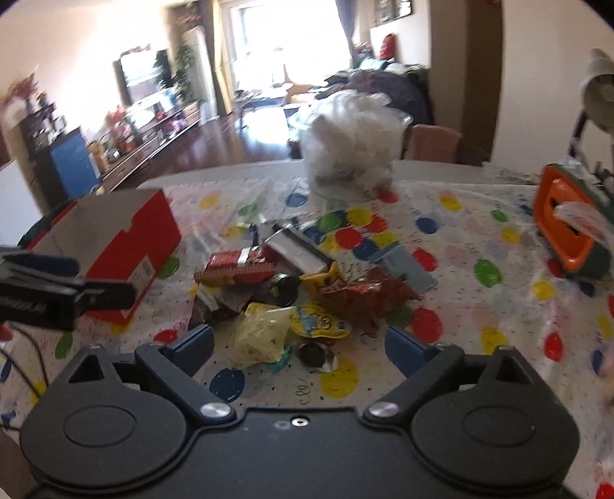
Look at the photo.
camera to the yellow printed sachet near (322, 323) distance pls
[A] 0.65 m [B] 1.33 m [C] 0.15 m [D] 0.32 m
D
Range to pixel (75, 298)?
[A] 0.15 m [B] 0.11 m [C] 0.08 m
B
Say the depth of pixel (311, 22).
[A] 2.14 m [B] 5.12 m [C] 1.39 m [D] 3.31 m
D
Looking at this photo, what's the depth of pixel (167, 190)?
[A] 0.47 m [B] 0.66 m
B
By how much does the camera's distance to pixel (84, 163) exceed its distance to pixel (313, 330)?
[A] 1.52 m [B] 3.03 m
A
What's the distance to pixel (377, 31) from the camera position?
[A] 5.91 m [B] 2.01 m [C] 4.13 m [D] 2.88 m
D
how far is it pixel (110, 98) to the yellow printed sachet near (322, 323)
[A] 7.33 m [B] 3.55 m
B
